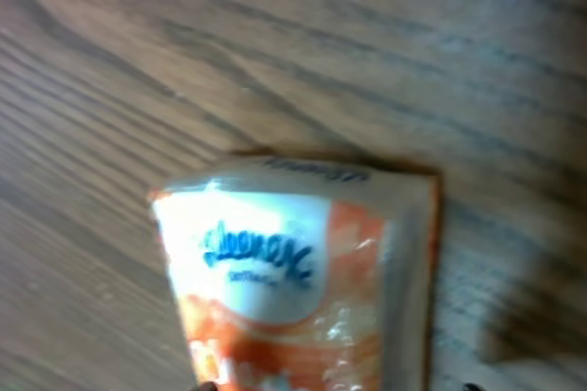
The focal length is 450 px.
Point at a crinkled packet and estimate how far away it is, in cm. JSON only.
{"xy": [299, 238], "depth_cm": 7.7}
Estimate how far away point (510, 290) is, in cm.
9.1
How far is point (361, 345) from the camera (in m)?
0.08
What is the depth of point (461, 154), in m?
0.08
